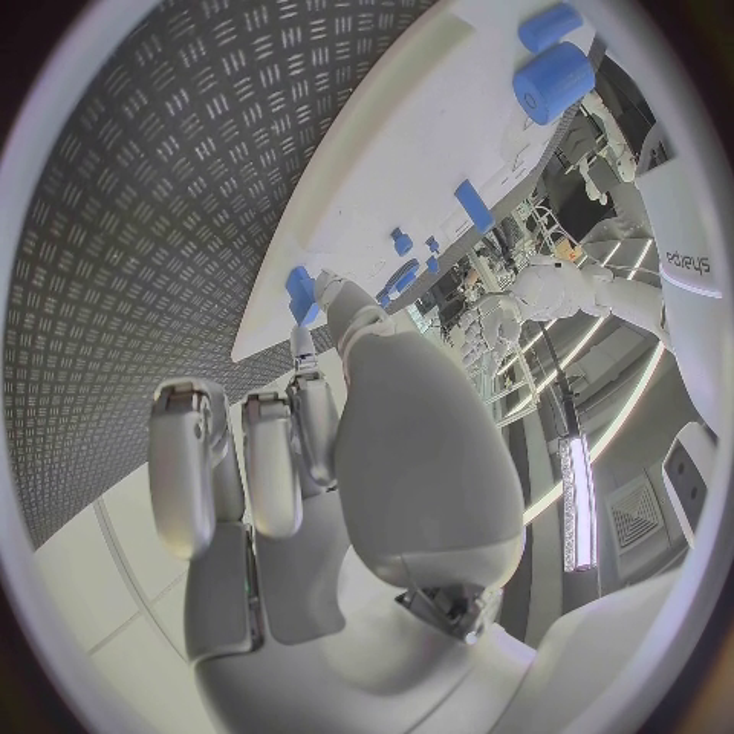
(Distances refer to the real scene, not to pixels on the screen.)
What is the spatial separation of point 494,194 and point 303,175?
31.0cm

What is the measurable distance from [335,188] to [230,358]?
0.519 feet

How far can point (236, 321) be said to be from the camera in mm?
140

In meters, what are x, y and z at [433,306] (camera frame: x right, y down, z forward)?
(0.749, -0.496, 2.010)

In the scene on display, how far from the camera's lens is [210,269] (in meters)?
0.086

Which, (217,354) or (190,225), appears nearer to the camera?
(190,225)

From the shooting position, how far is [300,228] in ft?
0.312

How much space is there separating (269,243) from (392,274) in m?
0.204

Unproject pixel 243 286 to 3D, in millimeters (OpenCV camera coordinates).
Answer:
(-75, -41, 116)

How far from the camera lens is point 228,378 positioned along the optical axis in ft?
0.673

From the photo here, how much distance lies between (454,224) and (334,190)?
9.87 inches

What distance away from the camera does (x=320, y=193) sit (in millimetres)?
82

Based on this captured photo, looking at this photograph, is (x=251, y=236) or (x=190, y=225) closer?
(x=190, y=225)

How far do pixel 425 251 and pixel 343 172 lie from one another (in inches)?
10.06

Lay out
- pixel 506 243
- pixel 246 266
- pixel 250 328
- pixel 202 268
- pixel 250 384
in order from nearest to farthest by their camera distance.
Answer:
pixel 202 268 → pixel 246 266 → pixel 250 328 → pixel 250 384 → pixel 506 243

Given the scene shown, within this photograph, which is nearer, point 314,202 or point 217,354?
point 314,202

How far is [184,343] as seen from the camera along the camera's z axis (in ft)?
0.356

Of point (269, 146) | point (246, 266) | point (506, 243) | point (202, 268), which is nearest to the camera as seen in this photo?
point (269, 146)

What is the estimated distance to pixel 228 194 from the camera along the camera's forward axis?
0.208 feet

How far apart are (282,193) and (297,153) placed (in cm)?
1.8

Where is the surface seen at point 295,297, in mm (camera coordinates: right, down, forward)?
(-43, -37, 130)

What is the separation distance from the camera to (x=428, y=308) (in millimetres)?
2041

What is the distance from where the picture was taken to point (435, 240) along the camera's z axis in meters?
0.254
